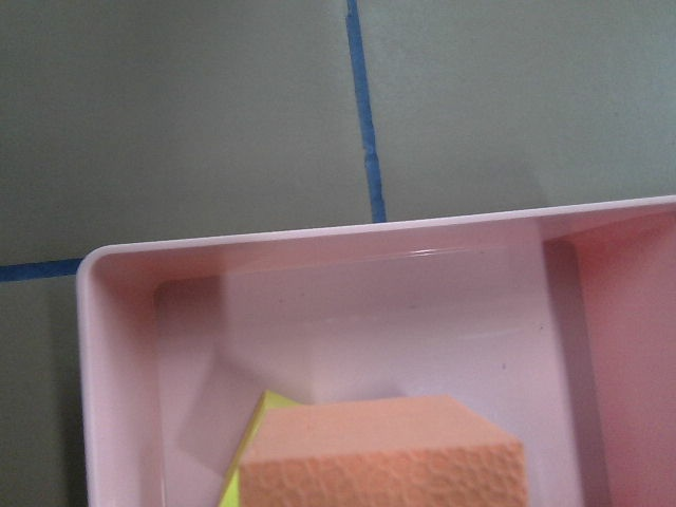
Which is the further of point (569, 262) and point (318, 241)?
point (569, 262)

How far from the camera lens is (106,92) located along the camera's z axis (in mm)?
331

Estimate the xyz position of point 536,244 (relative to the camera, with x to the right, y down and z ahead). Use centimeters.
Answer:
(14.7, -0.9, 36.6)

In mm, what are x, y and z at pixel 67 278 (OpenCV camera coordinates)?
(-174, 14, 314)

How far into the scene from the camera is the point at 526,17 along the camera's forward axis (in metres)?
0.388

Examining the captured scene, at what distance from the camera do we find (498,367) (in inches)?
13.85

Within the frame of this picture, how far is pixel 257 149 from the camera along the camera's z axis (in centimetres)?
34.3

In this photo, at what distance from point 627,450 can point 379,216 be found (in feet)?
0.780

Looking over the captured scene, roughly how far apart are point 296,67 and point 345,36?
4.5 cm

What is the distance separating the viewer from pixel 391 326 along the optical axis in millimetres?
343

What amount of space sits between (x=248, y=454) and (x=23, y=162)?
28.8cm

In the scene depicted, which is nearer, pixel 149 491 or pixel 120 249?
pixel 120 249

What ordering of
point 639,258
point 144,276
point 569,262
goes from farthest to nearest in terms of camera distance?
point 569,262 → point 639,258 → point 144,276

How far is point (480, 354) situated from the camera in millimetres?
351

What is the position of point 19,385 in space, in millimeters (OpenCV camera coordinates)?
(-198, 80, 303)

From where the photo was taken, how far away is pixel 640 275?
12.53 inches

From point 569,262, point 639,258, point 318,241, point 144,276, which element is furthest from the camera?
point 569,262

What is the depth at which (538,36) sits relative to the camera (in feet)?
1.272

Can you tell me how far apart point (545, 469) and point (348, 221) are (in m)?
0.226

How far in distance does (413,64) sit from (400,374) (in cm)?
22.7

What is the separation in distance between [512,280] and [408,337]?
90mm

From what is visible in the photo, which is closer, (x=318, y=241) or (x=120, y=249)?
(x=120, y=249)

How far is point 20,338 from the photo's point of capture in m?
0.306
